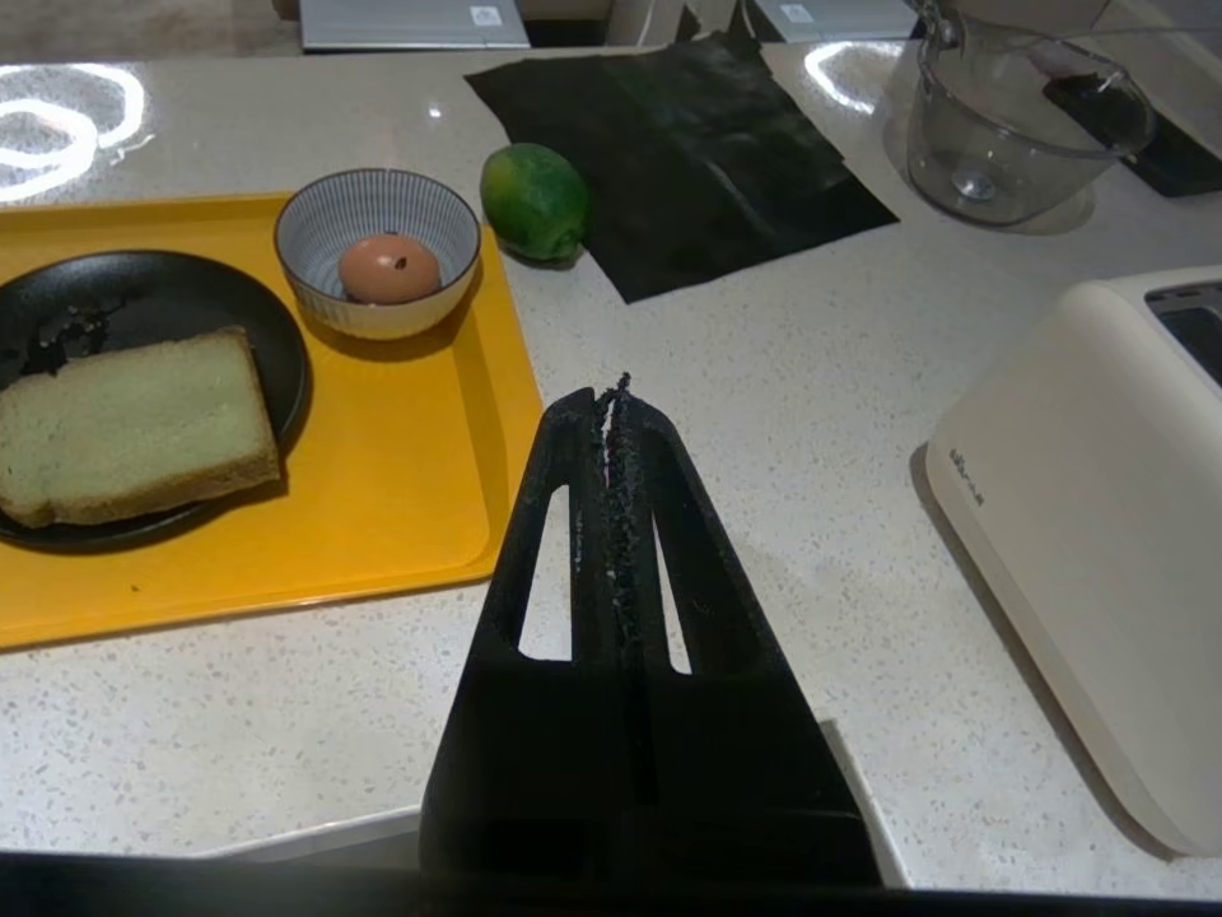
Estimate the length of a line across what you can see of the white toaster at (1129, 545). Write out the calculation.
True size ≈ 23.7 cm
Opposite edges: (1129, 277), (1129, 814)
Size in pixels = 814 - 277 = 537 px
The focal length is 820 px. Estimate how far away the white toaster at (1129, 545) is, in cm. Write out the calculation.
Depth = focal length × true size / size in pixels = 820 × 23.7 / 537 = 36.2 cm
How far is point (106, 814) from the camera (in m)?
0.34
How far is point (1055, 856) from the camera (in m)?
0.36
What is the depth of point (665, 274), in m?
0.56
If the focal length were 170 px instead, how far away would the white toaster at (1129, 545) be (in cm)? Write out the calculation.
Depth = focal length × true size / size in pixels = 170 × 23.7 / 537 = 7.5 cm
